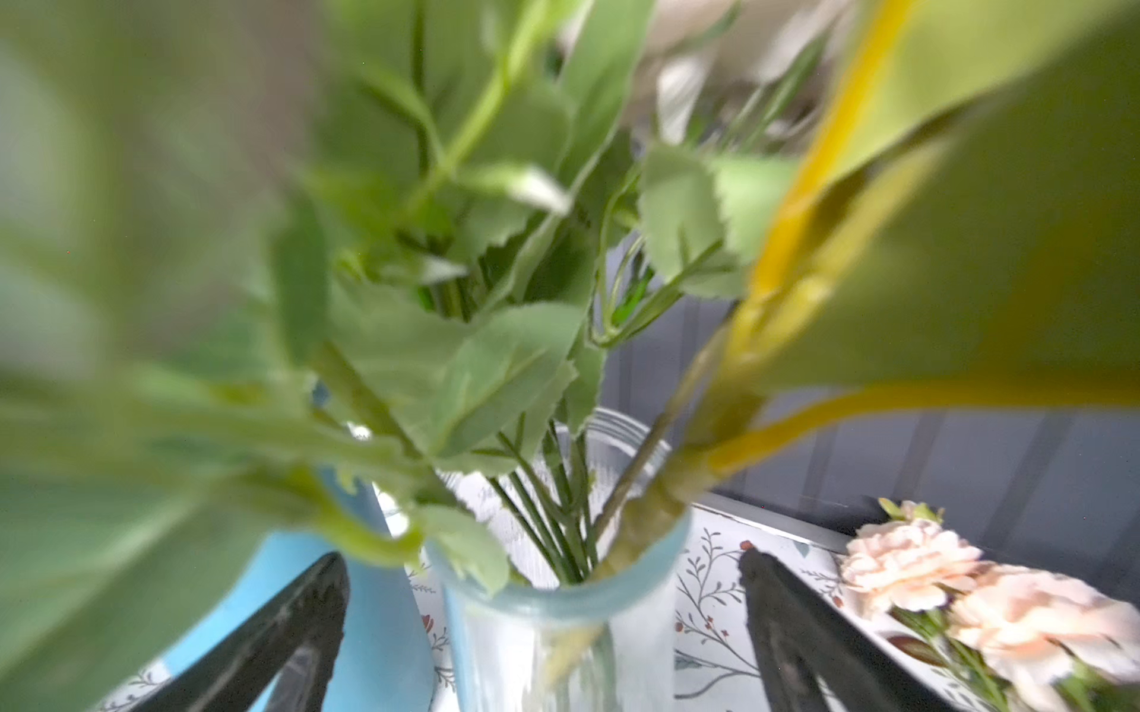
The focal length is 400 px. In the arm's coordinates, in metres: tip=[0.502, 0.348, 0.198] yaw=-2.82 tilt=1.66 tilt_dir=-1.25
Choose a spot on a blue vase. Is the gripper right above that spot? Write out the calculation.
Blue vase: at (386, 668)
Going straight down, the gripper lands: below the picture
Offset right in the picture ≈ -0.079 m
Offset up in the picture ≈ 0.054 m
Picture right, in the arm's axes = (cos(yaw), sin(yaw)) = (cos(-2.82), sin(-2.82)) = (-0.949, -0.316)
Picture up, in the arm's axes = (-sin(yaw), cos(yaw)) = (0.316, -0.949)
Move = offset right × picture right + offset up × picture up = -0.079 × (-0.949, -0.316) + 0.054 × (0.316, -0.949) = (0.092, -0.026) m
New position = tip + move = (0.502, 0.348) + (0.092, -0.026) = (0.594, 0.322) m
Distance to move = √(0.092² + (-0.026)²) = 0.096 m
Lined up (within 0.02 m)? 0.096 ≥ 0.02, so no
